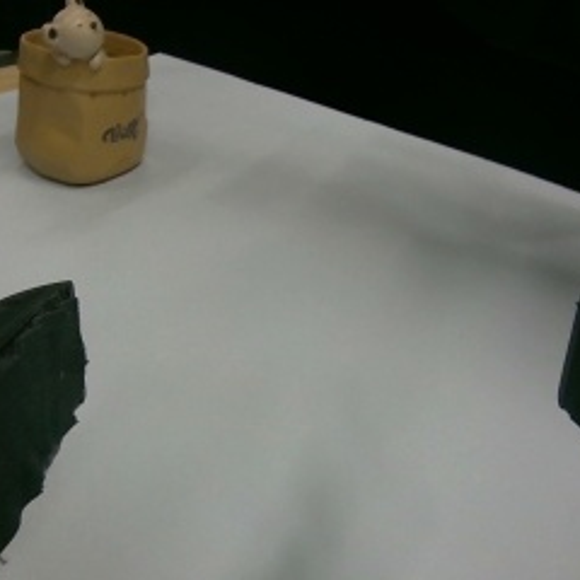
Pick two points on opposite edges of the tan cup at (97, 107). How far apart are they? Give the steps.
True size ≈ 7.3 cm
Endpoints: (21, 105), (144, 109)
Size in the image = sqrt((144 - 21)^2 + (109 - 105)^2) = 123 px
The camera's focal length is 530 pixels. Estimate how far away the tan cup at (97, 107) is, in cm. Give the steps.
Depth = focal length * true size / size in the image = 530 * 7.3 / 123 = 31.5 cm
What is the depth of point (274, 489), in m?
0.191
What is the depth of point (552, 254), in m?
0.382
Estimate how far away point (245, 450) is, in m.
0.202
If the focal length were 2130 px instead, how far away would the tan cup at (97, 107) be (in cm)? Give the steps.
Depth = focal length * true size / size in the image = 2130 * 7.3 / 123 = 126.4 cm
